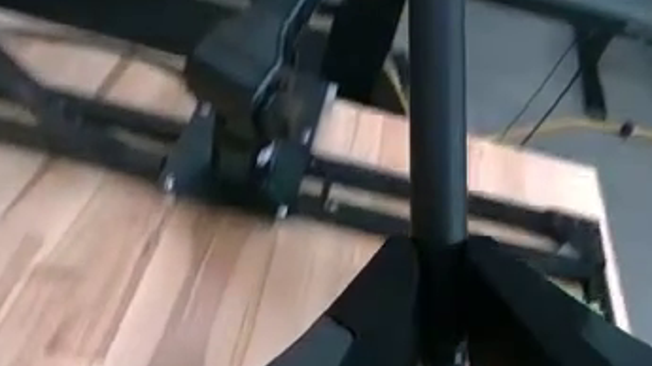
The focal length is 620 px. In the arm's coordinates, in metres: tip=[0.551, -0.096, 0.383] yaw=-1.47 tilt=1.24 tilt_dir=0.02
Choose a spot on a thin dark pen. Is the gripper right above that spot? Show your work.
Thin dark pen: pixel (435, 266)
Spot straight below the gripper: (448, 258)
Error right in the picture ~ -0.004 m
Error up in the picture ~ -0.006 m
Picture right, in the arm's axes = (cos(yaw), sin(yaw)) = (cos(-1.47), sin(-1.47)) = (0.101, -0.995)
Picture up, in the arm's axes = (-sin(yaw), cos(yaw)) = (0.995, 0.101)
Move = error right * picture right + error up * picture up = -0.004 * (0.101, -0.995) + (-0.006) * (0.995, 0.101) = (-0.006, 0.003) m
New position = tip + move = (0.551, -0.096) + (-0.006, 0.003) = (0.545, -0.093) m
Distance to move = sqrt((-0.006)**2 + 0.003**2) = 0.007 m
Lined up (within 0.02 m)? 0.007 < 0.02, so yes
